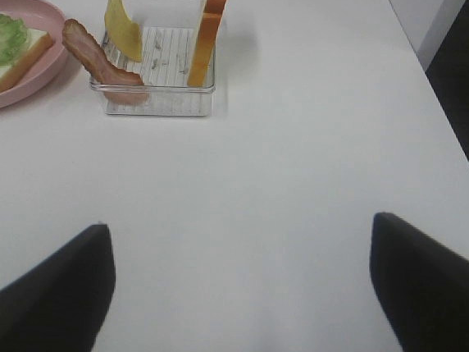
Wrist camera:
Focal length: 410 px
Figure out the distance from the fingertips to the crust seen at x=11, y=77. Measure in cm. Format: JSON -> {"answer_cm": 44.9}
